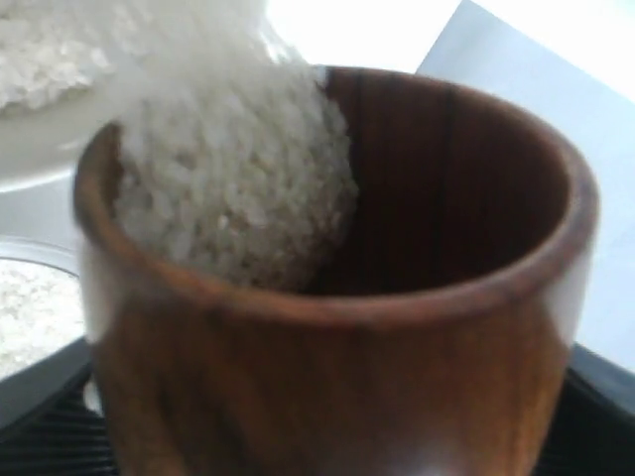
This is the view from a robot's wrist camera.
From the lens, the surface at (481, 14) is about 43.1cm away.
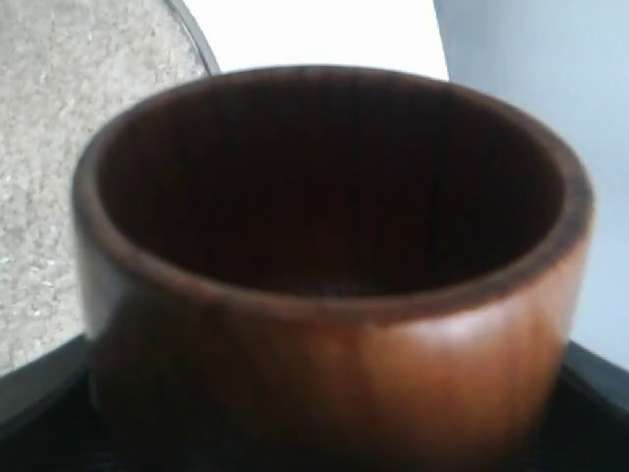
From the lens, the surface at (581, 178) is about 7.2cm away.
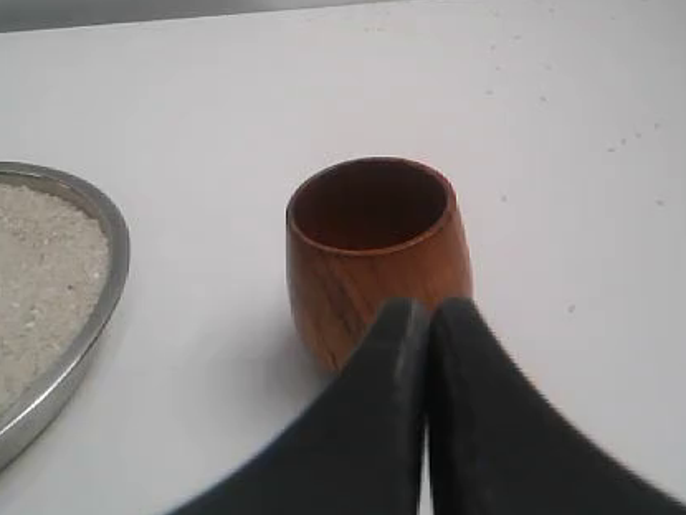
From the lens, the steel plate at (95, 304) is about 36.8cm away.
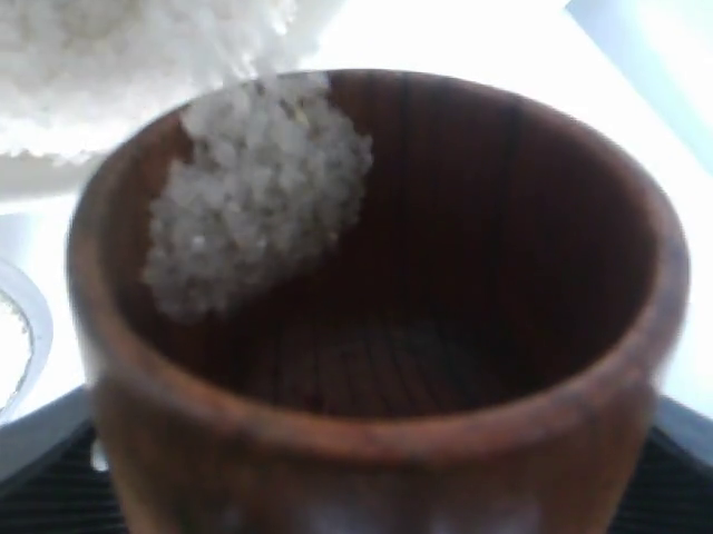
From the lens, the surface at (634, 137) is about 40.5cm away.
